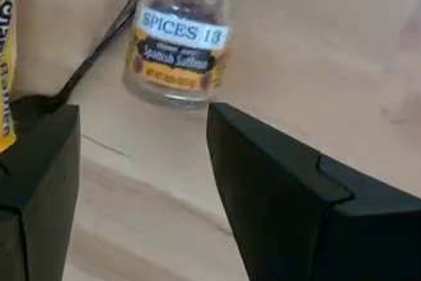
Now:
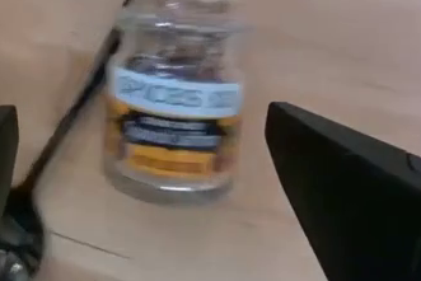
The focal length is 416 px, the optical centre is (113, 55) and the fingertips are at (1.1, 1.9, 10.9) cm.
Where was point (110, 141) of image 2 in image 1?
[130, 58]
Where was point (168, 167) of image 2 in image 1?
[169, 80]
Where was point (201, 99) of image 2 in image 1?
[199, 34]
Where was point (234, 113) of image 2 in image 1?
[221, 47]
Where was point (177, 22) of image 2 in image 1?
out of view
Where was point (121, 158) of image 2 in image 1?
[137, 71]
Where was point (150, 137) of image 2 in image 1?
[160, 58]
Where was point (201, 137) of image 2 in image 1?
[196, 62]
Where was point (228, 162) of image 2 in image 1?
[214, 82]
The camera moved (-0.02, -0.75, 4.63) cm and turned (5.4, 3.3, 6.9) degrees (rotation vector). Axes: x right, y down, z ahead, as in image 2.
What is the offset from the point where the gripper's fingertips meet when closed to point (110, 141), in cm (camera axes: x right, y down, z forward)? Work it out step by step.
Same point in image 1: (130, 58)
Lens distortion: small
Corrected for the turn = (130, 58) rotated by (-5.4, -3.3, -6.9) degrees = (109, 97)
Parallax in y = 97 - 141 = -44 px
Pixels from centre = 97 - 55 = 42 px
Depth = (focal length * move down - pixels from centre * move ahead) / parallax = (416 * (-0.75) - 42 * 4.63) / (-44) = (-312 - 194.46) / (-44) = -506.46 / (-44) = 11.5 cm
Right of the camera = (x - centre x) * depth / focal length = (110 - 113) * 11.5 / 416 = -0.1 cm
Down from the camera = (y - centre y) * depth / focal length = (141 - 55) * 11.5 / 416 = 2.4 cm
Offset = (right, down, depth) - fingertips = (-0.1, 2.4, 11.5) - (1.1, 1.9, 10.9) = (-1.2, 0.5, 0.6) cm
Between the fingers? yes
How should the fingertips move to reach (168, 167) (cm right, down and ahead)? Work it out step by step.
Same point in image 1: (169, 80)
Lens distortion: small
Corrected for the turn = (169, 80) rotated by (-5.4, -3.3, -6.9) degrees = (150, 114)
Parallax in y = 114 - 167 = -53 px
Pixels from centre = 114 - 55 = 59 px
Depth = (focal length * move down - pixels from centre * move ahead) / parallax = (416 * (-0.75) - 59 * 4.63) / (-53) = (-312 - 273.17) / (-53) = -585.17 / (-53) = 11.0 cm
Right of the camera = (x - centre x) * depth / focal length = (168 - 113) * 11.0 / 416 = 1.5 cm
Down from the camera = (y - centre y) * depth / focal length = (167 - 55) * 11.0 / 416 = 3.0 cm
Offset = (right, down, depth) - fingertips = (1.5, 3.0, 11.0) - (1.1, 1.9, 10.9) = (0.4, 1.1, 0.1) cm
Between the fingers? maybe
